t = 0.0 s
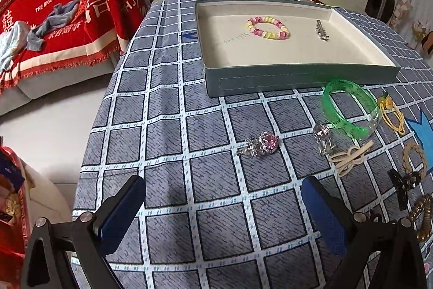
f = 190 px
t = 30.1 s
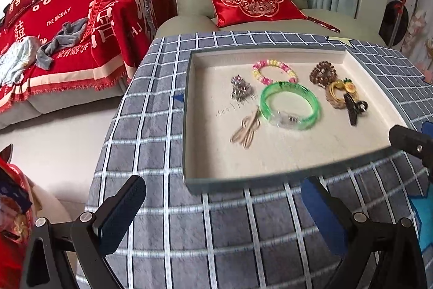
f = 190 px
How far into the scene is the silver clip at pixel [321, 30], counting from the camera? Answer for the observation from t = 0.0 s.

Roughly 10.7 in.

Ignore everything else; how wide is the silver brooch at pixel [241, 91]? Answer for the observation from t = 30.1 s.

1.2 in or so.

